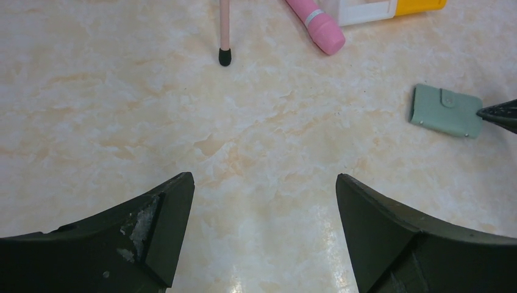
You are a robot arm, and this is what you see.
The object referred to as the green cover near (x=445, y=109) is roughly 11.0 cm long.
The distance between the lens and the green cover near (x=445, y=109) is 42.9 cm.
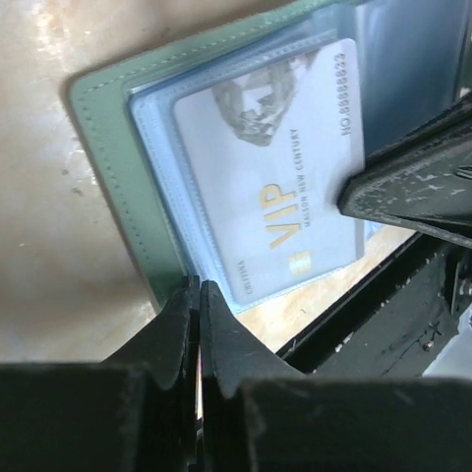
The distance between the lens and the pale credit card near (x=269, y=127) is 12.7 cm.
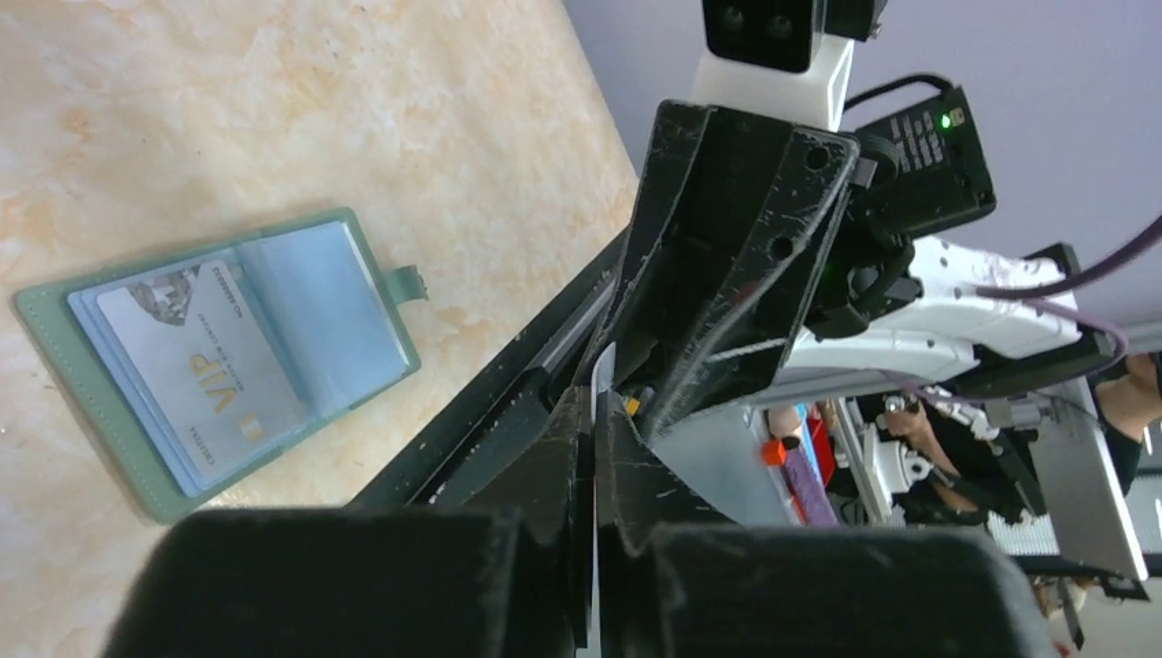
The distance between the lens and the pale credit card near (x=180, y=315) is 25.3 cm.
